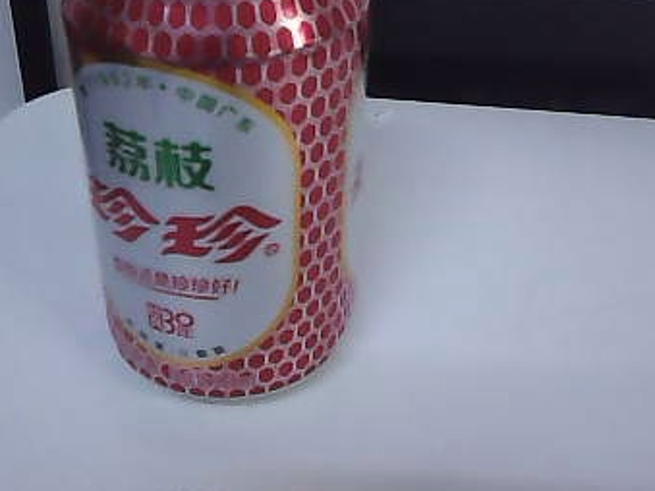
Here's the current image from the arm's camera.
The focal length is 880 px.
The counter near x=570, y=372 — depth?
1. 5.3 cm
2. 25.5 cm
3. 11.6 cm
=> 2
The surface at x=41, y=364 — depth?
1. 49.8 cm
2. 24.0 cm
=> 2
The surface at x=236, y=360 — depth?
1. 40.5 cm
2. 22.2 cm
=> 2
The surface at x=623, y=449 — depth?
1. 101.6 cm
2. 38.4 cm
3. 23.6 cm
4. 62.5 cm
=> 3
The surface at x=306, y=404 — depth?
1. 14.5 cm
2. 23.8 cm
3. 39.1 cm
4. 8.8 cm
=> 2
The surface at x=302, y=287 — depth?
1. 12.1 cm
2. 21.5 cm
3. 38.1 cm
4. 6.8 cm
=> 2
